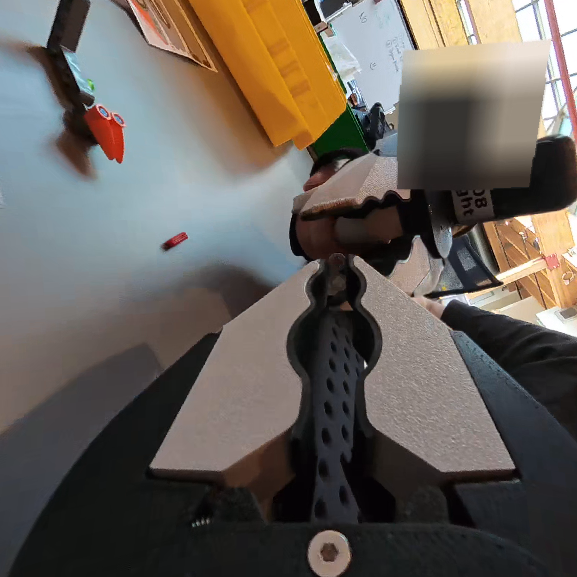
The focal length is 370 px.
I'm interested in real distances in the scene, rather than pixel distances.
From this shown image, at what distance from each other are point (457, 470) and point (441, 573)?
0.018 meters

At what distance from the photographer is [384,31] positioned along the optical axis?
332.9 centimetres

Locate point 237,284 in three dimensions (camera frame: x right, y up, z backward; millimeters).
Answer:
(-31, 3, -252)

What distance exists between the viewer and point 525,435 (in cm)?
6.3

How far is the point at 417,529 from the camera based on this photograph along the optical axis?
0.050 metres

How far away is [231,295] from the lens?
239 mm

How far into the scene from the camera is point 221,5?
1.390ft

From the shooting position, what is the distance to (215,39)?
1.452ft

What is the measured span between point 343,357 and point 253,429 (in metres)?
0.240

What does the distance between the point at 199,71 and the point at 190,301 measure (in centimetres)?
27.0

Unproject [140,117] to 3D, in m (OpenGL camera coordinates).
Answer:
(-0.085, 0.102, -0.239)

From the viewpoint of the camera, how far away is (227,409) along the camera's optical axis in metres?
0.077

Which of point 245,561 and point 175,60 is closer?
point 245,561

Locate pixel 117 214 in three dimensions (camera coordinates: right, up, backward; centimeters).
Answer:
(-7.6, 3.4, -18.4)

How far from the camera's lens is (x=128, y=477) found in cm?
6.7

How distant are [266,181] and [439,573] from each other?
0.387 m

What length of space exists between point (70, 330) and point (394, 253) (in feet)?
0.524

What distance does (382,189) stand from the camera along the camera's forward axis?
181 millimetres

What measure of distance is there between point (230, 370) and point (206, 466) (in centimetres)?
2.4
